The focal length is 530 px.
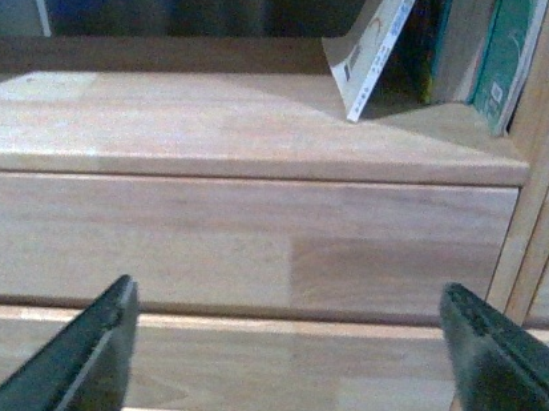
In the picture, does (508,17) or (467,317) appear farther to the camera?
(508,17)

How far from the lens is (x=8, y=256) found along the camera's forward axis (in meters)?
0.454

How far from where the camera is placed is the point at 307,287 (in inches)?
18.26

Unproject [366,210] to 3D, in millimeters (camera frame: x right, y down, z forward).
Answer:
(70, 4, 417)

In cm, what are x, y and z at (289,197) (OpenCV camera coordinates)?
(1.1, -0.6, 41.0)

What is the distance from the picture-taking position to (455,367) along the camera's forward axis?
0.320 ft

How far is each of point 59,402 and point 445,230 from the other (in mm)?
394

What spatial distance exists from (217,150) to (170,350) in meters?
0.219

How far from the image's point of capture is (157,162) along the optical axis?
1.307 ft

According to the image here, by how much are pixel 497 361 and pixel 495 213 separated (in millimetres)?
358

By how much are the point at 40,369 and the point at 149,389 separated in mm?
515

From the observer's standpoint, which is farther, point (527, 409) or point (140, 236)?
point (140, 236)

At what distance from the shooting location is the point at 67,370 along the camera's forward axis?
0.235 ft

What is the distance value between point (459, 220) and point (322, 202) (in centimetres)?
10.7

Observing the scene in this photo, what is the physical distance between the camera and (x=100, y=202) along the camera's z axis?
16.48 inches

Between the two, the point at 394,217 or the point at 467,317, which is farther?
the point at 394,217

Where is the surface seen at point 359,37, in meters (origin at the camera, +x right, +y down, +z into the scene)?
(0.078, -0.154, 0.488)

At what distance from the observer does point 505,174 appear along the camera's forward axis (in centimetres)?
39.7

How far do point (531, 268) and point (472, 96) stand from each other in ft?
0.505

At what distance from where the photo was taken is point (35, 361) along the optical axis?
2.88 inches

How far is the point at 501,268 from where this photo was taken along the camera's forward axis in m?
0.445
